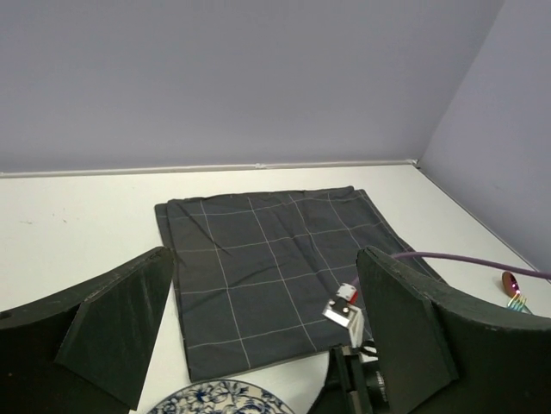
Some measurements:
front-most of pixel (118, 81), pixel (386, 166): pixel (118, 81)
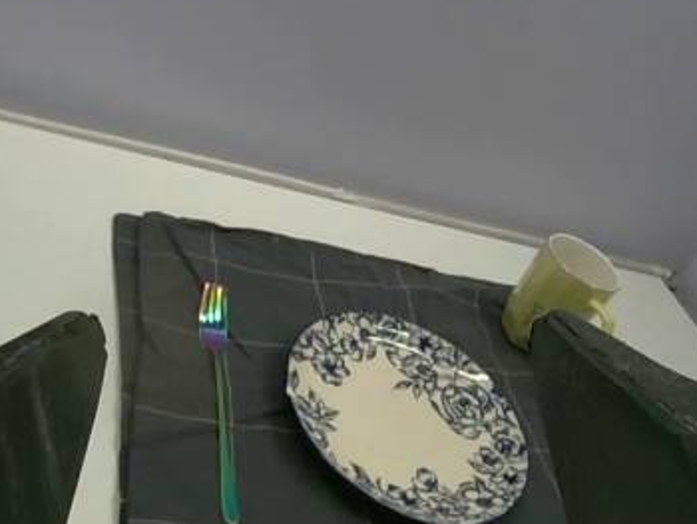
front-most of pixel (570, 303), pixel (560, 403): pixel (560, 403)
